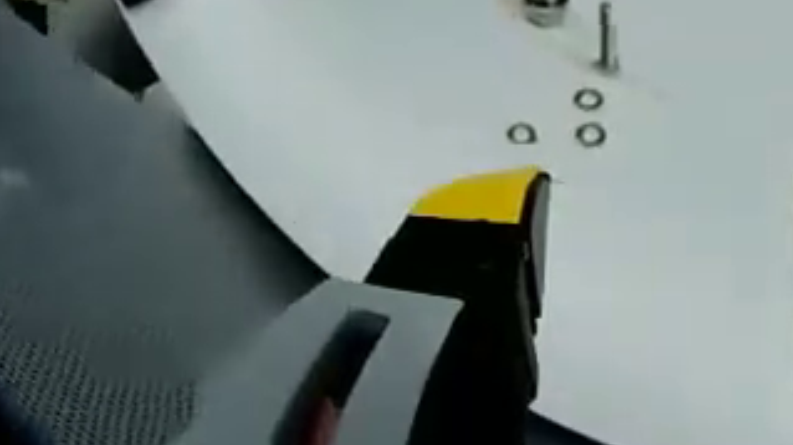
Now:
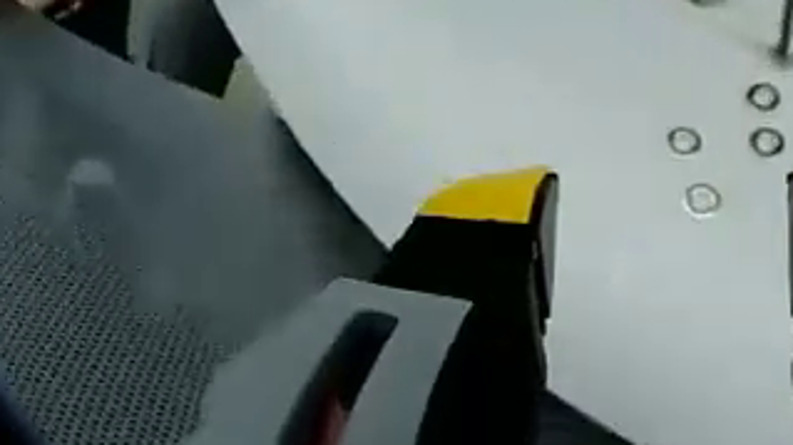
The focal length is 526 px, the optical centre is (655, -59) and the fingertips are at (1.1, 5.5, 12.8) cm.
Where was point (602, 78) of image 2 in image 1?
[456, 85]
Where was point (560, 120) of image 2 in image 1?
[415, 125]
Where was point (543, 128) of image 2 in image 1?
[406, 126]
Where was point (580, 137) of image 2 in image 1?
[436, 133]
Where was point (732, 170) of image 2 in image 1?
[562, 157]
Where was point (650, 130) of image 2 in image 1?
[493, 127]
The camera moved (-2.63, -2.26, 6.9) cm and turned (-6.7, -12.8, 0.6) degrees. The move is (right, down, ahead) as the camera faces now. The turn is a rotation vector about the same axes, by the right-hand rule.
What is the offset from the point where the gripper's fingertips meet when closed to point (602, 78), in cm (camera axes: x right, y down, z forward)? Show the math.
In image 1: (456, 85)
Lens distortion: too large to triangulate
Depth by eye ≈ 30.6 cm
Right of the camera ≈ -3.1 cm
Down from the camera ≈ 8.2 cm
From the fingertips = (right, down, depth) − fingertips = (-3.1, 8.2, 30.6) − (1.1, 5.5, 12.8) = (-4.2, 2.7, 17.8) cm
Would closing now pinch that exact spot? no
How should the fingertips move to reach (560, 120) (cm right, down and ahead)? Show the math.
In image 1: (415, 125)
Lens distortion: too large to triangulate
Depth by eye ≈ 28.5 cm
Right of the camera ≈ -5.4 cm
Down from the camera ≈ 10.3 cm
From the fingertips = (right, down, depth) − fingertips = (-5.4, 10.3, 28.5) − (1.1, 5.5, 12.8) = (-6.5, 4.8, 15.7) cm
Would closing now pinch that exact spot? no
